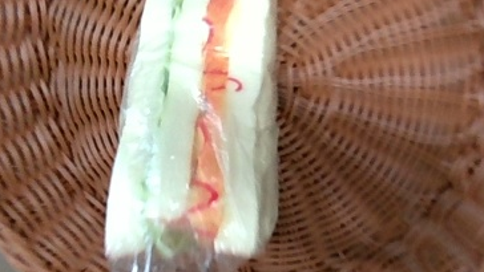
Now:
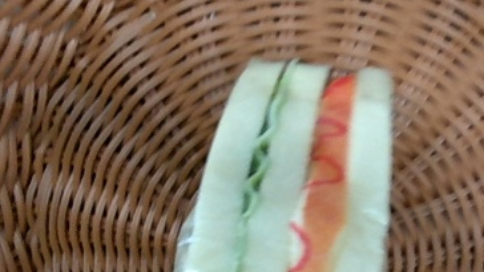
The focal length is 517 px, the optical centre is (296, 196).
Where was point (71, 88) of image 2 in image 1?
out of view
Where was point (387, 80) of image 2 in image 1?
out of view
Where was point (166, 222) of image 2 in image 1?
hidden
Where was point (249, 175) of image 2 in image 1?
out of view
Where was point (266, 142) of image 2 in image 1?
out of view
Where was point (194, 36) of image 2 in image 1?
out of view
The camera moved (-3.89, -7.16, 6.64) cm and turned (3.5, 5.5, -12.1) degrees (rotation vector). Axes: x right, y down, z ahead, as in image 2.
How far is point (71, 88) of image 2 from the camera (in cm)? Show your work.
In image 1: out of view, so can't triangulate
Estimated depth ~ 18.6 cm
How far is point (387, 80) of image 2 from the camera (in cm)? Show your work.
In image 1: out of view, so can't triangulate
Estimated depth ~ 15.9 cm
